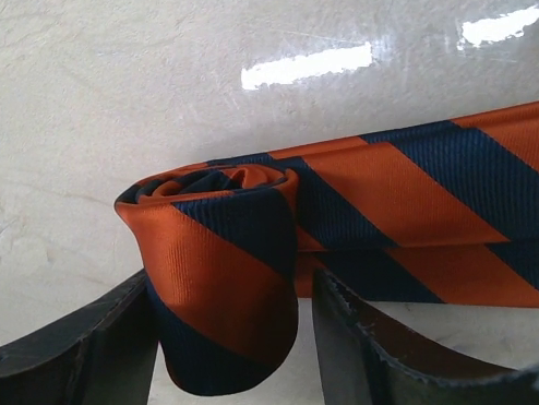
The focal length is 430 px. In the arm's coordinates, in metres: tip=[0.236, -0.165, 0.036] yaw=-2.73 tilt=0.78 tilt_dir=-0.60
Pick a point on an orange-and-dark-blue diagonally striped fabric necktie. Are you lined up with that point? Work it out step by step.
Orange-and-dark-blue diagonally striped fabric necktie: pixel (476, 209)
Where the gripper would land, going straight down: (237, 280)
Gap right in the picture ≈ 0.071 m
Gap up in the picture ≈ 0.029 m
Picture right, in the arm's axes = (cos(yaw), sin(yaw)) = (cos(-2.73), sin(-2.73)) = (-0.916, -0.400)
Picture up, in the arm's axes = (-sin(yaw), cos(yaw)) = (0.400, -0.916)
Move = gap right * picture right + gap up * picture up = 0.071 * (-0.916, -0.400) + 0.029 * (0.400, -0.916) = (-0.053, -0.055) m
Target = tip + move = (0.236, -0.165) + (-0.053, -0.055) = (0.183, -0.220) m
Distance to move = sqrt((-0.053)^2 + (-0.055)^2) = 0.076 m
Lined up (within 0.02 m)? 0.076 >= 0.02, so no
